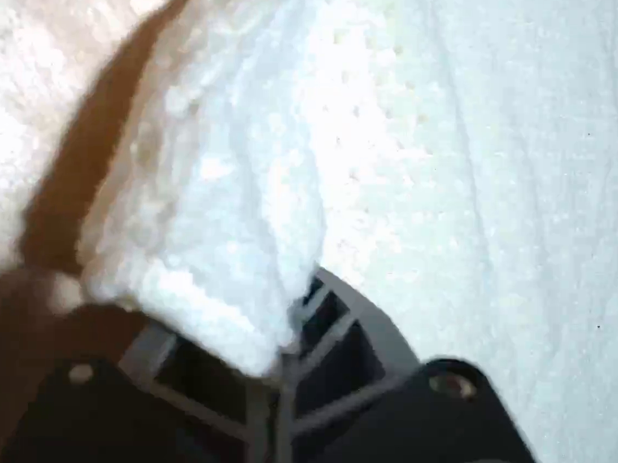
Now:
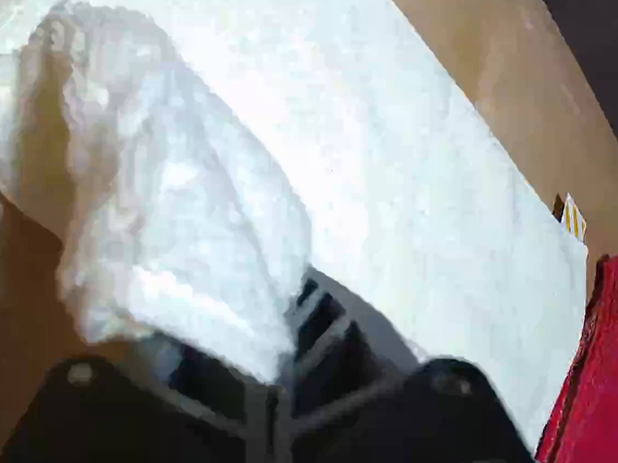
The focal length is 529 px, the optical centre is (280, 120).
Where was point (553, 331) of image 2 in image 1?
out of view
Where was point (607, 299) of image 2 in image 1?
out of view
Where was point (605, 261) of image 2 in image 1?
out of view
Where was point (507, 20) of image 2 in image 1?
out of view
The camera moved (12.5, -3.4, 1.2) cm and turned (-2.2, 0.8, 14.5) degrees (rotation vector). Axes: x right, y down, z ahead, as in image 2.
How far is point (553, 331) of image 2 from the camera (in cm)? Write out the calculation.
In image 1: out of view, so can't triangulate
Depth: about 32.2 cm
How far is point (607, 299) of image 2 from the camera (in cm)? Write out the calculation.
In image 1: out of view, so can't triangulate
Depth: about 37.1 cm
